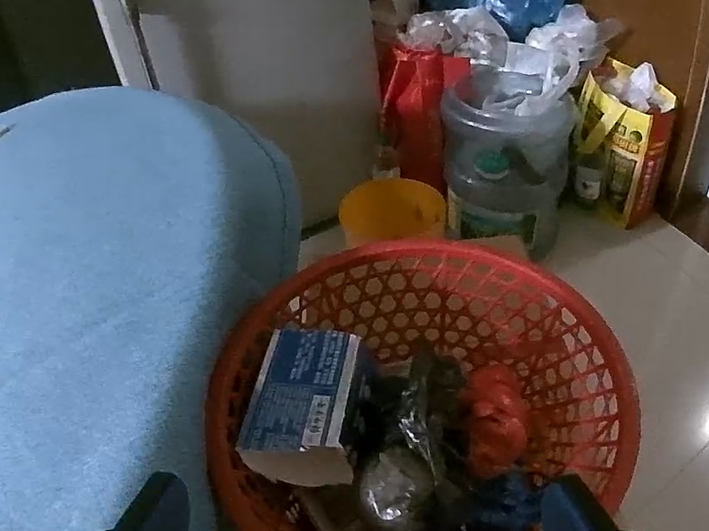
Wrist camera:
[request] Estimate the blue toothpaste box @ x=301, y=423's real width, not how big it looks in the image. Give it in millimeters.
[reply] about 62 mm
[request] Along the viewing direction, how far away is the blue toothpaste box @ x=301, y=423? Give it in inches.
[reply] about 11 in
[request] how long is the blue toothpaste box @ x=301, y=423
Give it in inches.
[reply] about 4 in
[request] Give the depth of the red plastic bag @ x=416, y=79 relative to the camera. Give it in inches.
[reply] about 40 in
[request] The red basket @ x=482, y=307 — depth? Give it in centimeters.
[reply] about 37 cm
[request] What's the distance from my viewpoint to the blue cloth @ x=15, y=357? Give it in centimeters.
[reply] about 27 cm
